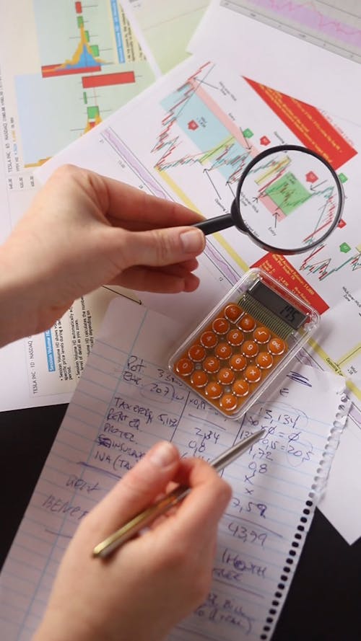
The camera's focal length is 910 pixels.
the gold pen @ (x=169, y=501) actual length: 5 inches
the metal rim of magnifying glass @ (x=247, y=172) width estimate: 3 inches
camera range to the clear plastic calculator case @ (x=244, y=342): 24 inches
gripper opening for the magnifying glass @ (x=284, y=201): 3 inches
est. length of the clear plastic calculator case @ (x=244, y=342): 4 inches
